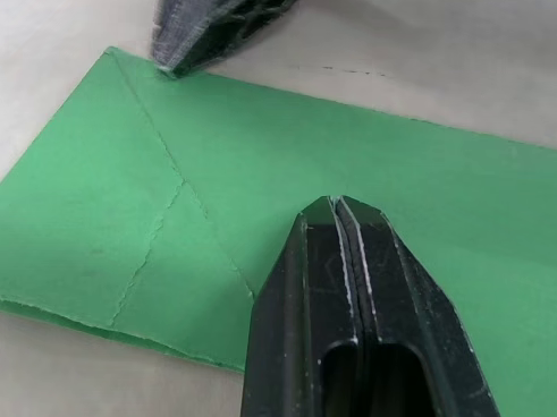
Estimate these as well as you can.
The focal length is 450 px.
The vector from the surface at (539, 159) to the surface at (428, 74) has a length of 4 cm.
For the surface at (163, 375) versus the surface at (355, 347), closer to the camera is the surface at (355, 347).
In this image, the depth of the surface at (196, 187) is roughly 10 cm.
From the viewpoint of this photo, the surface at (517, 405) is 8 cm away.
